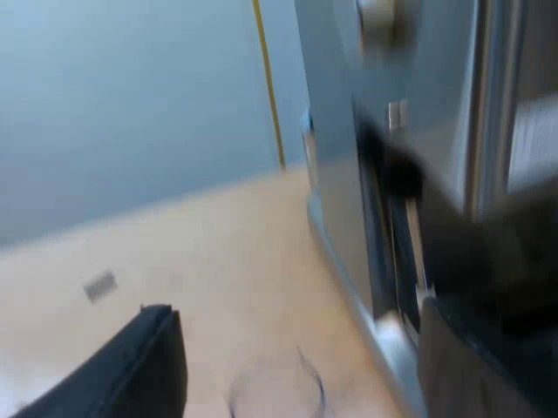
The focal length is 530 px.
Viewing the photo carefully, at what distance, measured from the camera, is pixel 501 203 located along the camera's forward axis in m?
0.20

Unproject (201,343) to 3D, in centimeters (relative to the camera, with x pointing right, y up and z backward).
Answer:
(-7.5, -10.9, -47.4)

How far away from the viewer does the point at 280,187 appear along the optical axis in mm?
636

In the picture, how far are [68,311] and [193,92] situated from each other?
61.7 centimetres

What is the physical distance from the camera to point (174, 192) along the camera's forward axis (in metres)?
1.14

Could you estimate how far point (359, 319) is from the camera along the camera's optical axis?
42.4 cm

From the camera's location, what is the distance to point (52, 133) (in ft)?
3.34

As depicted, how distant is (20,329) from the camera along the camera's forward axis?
0.53 metres

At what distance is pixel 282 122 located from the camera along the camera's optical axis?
3.648 ft

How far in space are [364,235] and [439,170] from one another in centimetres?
14.0

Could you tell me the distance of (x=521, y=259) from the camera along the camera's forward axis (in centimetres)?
40.1

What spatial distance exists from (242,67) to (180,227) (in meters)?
0.54

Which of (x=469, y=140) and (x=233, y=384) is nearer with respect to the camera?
(x=469, y=140)

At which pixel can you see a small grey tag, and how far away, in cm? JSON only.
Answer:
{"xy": [100, 286], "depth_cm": 55.4}

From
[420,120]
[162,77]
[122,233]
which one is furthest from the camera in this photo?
[162,77]

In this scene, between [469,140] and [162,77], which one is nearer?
[469,140]

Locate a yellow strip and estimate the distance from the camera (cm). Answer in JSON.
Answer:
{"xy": [270, 88], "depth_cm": 106.2}

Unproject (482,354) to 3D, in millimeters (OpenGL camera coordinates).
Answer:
(32, -22, -88)

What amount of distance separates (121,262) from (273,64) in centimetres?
60.0
